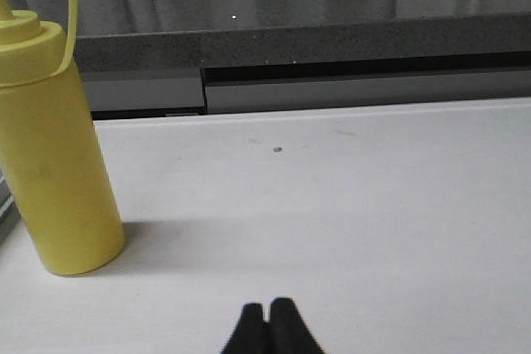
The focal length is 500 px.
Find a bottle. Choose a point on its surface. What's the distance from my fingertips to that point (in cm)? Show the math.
Where the fingertips would meet: at (280, 339), depth ≈ 11.7 cm
Bottle: at (43, 144), depth ≈ 29.4 cm
Ahead = object depth − fingertip depth = 29.4 − 11.7 = 17.7 cm
Right of the fingertips ≈ -13.4 cm
Down from the fingertips ≈ -6.6 cm
Total distance = √(ahead² + right² + down²) = √(17.7² + (-13.4)² + (-6.6)²) = 23.2 cm
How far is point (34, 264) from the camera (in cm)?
37.2
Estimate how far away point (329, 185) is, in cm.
44.0
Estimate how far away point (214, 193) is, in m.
0.44
